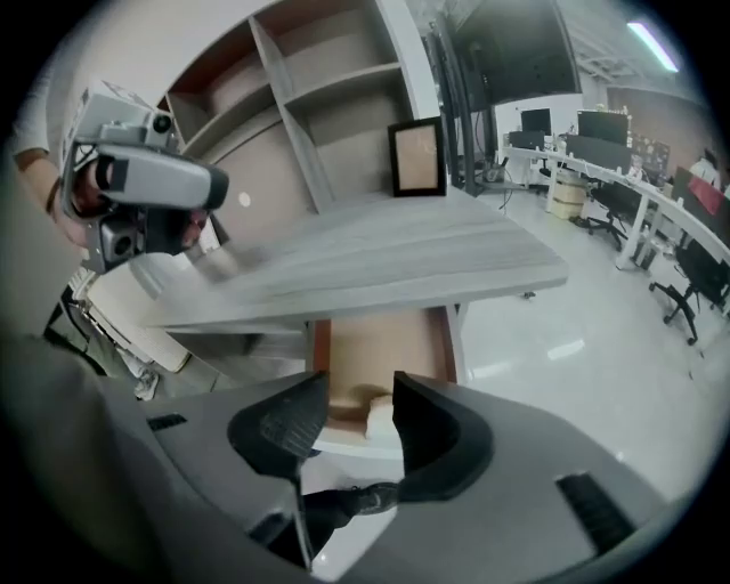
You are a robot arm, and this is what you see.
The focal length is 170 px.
range to the grey wooden desktop at pixel (376, 257) (centimeters)	17.8
range to pixel (452, 204) (centimeters)	25.0
range to pixel (464, 224) (centimeters)	19.0
range to pixel (478, 313) (centimeters)	85.0
